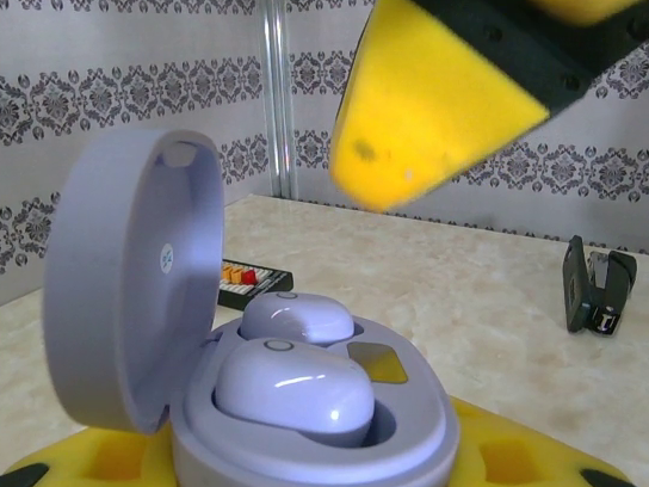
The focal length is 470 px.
range delta the small black clip at pixel (597, 288) minus the lavender charging case at pixel (292, 463) ... 39.1 cm
the spot at (257, 353) ↔ the lavender charging case at pixel (292, 463) distance ... 1.9 cm
distance camera to the spot at (422, 240) ... 63.8 cm
distance between the spot at (422, 240) and the small black clip at pixel (597, 288) ... 23.6 cm
